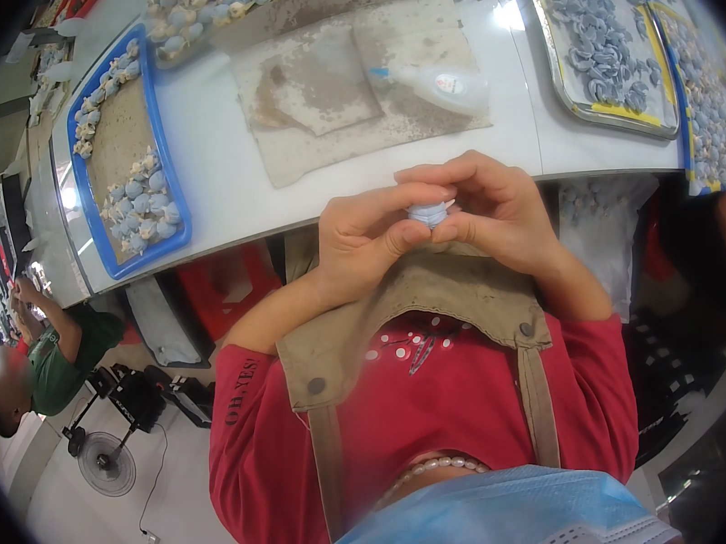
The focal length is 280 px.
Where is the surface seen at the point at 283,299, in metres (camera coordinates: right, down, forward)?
(-0.078, 0.027, 0.267)

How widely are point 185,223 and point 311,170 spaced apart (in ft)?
0.533

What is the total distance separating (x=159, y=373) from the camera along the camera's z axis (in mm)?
1900

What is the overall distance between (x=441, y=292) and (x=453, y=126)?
0.160 meters

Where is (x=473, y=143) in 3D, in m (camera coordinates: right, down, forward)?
(0.105, -0.124, 0.233)

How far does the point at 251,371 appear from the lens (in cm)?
25.8

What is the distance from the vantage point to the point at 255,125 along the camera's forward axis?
0.240 metres

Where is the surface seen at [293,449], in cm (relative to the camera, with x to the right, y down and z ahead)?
(-5.0, 12.7, 16.6)

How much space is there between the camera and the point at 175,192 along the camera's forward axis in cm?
26.4

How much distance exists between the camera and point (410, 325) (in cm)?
22.1

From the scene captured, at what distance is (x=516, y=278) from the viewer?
256 mm

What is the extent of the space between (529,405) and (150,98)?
0.499m

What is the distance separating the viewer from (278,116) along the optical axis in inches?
9.20

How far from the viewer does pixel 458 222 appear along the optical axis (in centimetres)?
17.4

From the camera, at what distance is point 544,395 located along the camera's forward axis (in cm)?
15.2
